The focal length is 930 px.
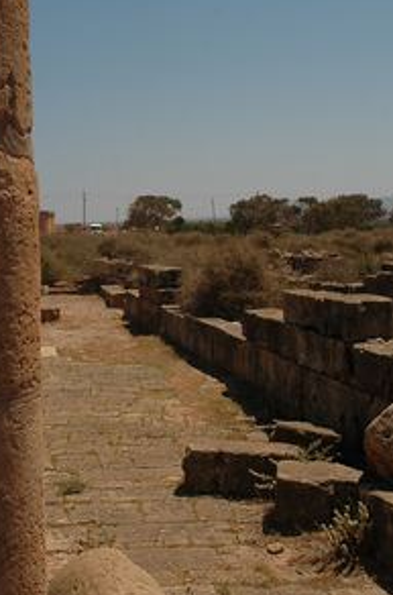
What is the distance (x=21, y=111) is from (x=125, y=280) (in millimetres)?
23011

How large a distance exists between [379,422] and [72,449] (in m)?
3.68

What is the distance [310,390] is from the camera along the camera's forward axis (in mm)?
10631

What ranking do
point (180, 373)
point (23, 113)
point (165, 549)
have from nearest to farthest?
point (23, 113)
point (165, 549)
point (180, 373)

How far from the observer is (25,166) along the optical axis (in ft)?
12.5

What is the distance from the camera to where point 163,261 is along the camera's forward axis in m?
25.6

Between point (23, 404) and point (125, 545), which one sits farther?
point (125, 545)

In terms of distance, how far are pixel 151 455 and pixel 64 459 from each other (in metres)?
0.90

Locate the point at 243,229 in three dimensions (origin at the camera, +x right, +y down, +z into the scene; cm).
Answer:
(223, -328, 4467)

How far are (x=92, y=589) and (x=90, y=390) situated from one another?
846 cm

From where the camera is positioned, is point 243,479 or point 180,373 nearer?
point 243,479

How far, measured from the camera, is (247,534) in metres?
7.39

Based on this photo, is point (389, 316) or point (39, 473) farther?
point (389, 316)

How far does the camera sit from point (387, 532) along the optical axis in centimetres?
677

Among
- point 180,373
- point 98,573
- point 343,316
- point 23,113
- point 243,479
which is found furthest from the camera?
point 180,373

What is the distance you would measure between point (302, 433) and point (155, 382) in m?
4.83

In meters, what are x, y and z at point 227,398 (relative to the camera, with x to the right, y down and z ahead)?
(0.39, 1.31, 12.38)

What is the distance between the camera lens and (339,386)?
9913mm

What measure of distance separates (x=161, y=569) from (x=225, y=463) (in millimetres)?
1930

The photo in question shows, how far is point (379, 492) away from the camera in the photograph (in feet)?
23.5

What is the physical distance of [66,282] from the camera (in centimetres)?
2782

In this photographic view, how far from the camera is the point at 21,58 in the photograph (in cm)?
379

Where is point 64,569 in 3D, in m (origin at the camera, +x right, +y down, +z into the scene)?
(-0.73, 1.49, 5.21)
